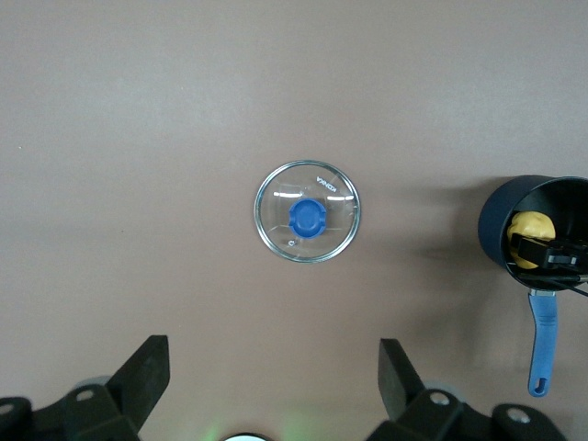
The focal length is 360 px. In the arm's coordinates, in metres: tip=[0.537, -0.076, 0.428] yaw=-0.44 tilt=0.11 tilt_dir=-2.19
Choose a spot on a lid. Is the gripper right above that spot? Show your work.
Lid: pixel (307, 202)
Where the gripper would land: (294, 218)
Offset right in the image ≈ 0.018 m
Offset up in the image ≈ 0.022 m
Image right, in the arm's axes = (cos(yaw), sin(yaw)) = (cos(-0.44), sin(-0.44)) = (0.905, -0.426)
Image up, in the arm's axes = (-sin(yaw), cos(yaw)) = (0.426, 0.905)
Move = offset right · image right + offset up · image up = 0.018 · (0.905, -0.426) + 0.022 · (0.426, 0.905) = (0.026, 0.012) m
Target = tip + move = (0.537, -0.076) + (0.026, 0.012) = (0.563, -0.064) m
Distance to move = √(0.026² + 0.012²) = 0.029 m
Lined up (within 0.02 m)? 0.029 ≥ 0.02, so no
